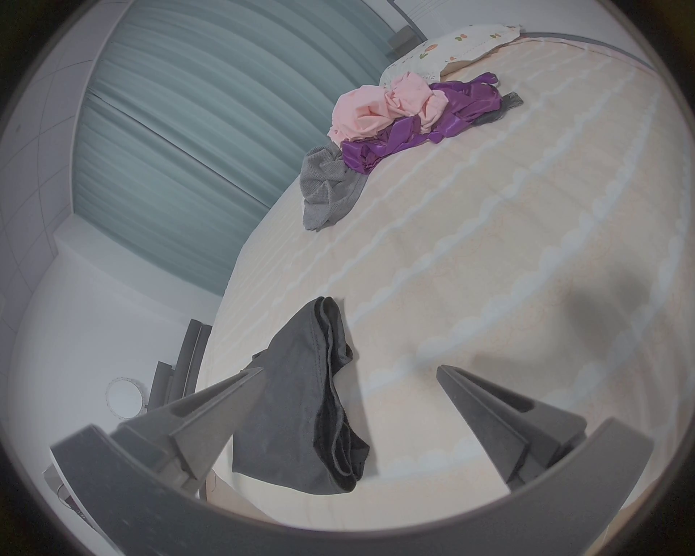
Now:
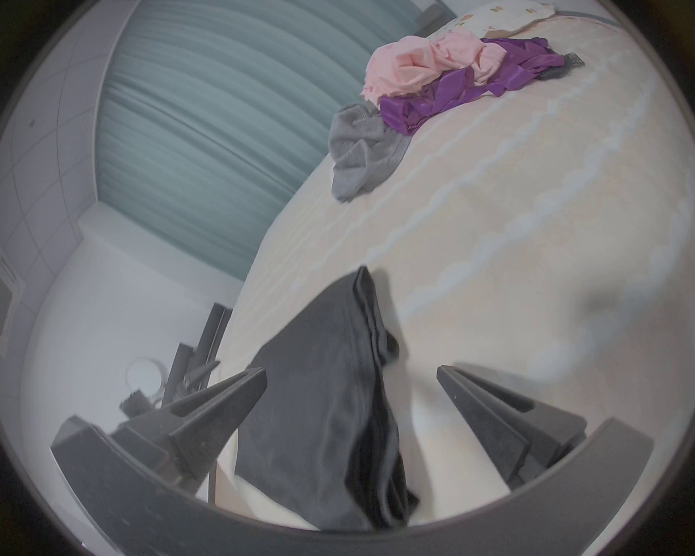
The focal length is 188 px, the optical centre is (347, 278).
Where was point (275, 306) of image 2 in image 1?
[258, 320]
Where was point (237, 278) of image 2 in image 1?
[213, 293]
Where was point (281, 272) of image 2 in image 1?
[261, 290]
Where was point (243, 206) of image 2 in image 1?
[218, 222]
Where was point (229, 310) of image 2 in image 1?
[207, 326]
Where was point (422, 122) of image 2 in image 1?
[377, 161]
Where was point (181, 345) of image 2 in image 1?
[160, 363]
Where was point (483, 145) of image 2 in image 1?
[414, 194]
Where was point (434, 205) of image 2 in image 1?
[374, 244]
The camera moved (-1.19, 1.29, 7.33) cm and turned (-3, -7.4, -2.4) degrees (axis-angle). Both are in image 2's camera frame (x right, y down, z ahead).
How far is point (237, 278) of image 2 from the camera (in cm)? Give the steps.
Match in image 1: (213, 293)
Lens distortion: too large to triangulate
Depth by eye ≈ 243.2 cm
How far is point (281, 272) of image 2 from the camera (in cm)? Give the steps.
Match in image 1: (261, 290)
Lens distortion: small
With the camera's turn undone = (261, 290) rotated by (3, 7.4, 2.4) degrees = (289, 277)
Disparity in x = 289 − 281 = 8 px, too small to triangulate
Depth by eye ≈ 45.6 cm
